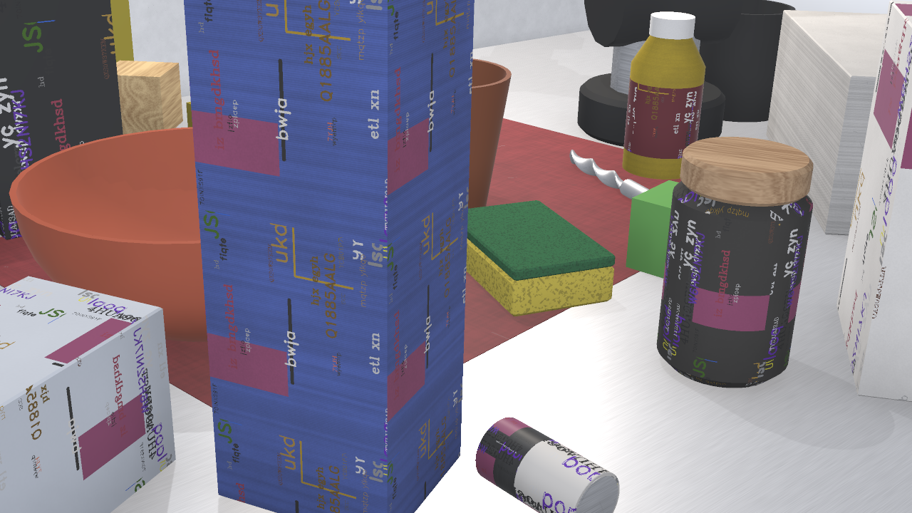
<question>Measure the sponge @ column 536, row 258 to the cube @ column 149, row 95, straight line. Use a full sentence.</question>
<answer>Between the sponge @ column 536, row 258 and the cube @ column 149, row 95, the distance is 39.1 cm.</answer>
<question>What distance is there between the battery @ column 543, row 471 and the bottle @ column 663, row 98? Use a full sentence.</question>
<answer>A string stretched from the battery @ column 543, row 471 to the bottle @ column 663, row 98 would measure 41.3 cm.</answer>
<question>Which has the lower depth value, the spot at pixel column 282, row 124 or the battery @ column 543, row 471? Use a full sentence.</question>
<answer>When the spot at pixel column 282, row 124 and the battery @ column 543, row 471 are compared by distance to the camera, the closer is the spot at pixel column 282, row 124.</answer>
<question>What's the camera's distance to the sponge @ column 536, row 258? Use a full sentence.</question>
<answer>The scene depth at the sponge @ column 536, row 258 is 56.9 cm.</answer>
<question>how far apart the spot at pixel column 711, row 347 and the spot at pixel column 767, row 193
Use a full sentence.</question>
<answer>distance from the spot at pixel column 711, row 347 to the spot at pixel column 767, row 193 is roughly 7.4 cm</answer>
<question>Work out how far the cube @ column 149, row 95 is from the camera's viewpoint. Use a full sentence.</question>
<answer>Looking through the camera, the cube @ column 149, row 95 is about 82.6 cm away.</answer>
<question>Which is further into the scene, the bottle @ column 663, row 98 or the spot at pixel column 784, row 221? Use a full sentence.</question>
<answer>Of the bottle @ column 663, row 98 and the spot at pixel column 784, row 221, the more distant from the viewpoint is the bottle @ column 663, row 98.</answer>
